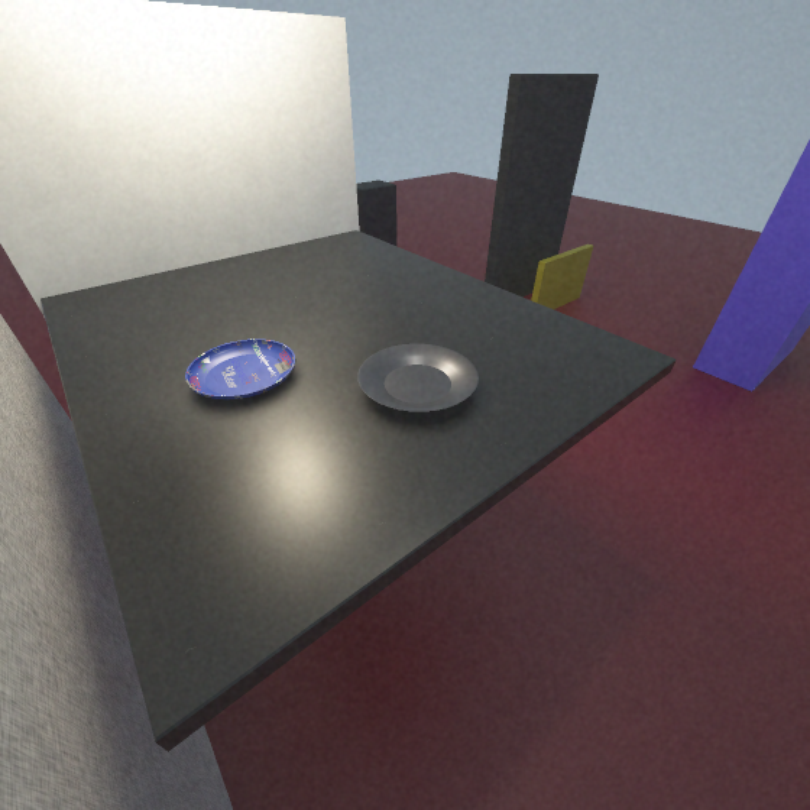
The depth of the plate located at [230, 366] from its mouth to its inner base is 1.6cm.
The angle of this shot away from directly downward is 52 degrees.
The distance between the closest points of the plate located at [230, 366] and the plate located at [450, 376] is 10.5cm.
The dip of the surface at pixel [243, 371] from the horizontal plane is 0 degrees.
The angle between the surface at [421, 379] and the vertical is 90 degrees.
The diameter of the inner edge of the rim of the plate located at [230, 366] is 16.1cm.
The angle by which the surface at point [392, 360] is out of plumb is 66 degrees.
